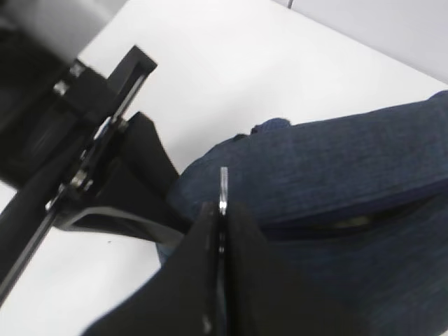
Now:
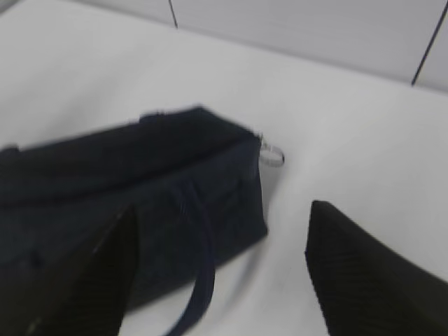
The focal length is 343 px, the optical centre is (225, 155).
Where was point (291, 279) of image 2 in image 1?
out of view
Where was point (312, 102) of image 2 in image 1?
out of view
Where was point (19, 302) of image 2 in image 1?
on the gripper
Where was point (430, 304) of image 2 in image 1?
on the gripper
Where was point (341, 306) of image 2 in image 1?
on the gripper
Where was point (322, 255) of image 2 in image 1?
on the gripper
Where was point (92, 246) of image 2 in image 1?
on the gripper
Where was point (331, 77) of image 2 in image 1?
out of view
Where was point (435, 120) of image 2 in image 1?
out of view
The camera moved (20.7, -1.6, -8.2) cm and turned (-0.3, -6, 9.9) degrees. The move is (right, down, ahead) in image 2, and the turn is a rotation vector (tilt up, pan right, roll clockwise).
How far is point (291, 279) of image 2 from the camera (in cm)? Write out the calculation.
In image 1: out of view, so can't triangulate
Depth by eye ≈ 35.6 cm
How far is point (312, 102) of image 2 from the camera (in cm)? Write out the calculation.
In image 1: out of view, so can't triangulate
Depth by eye ≈ 48.4 cm
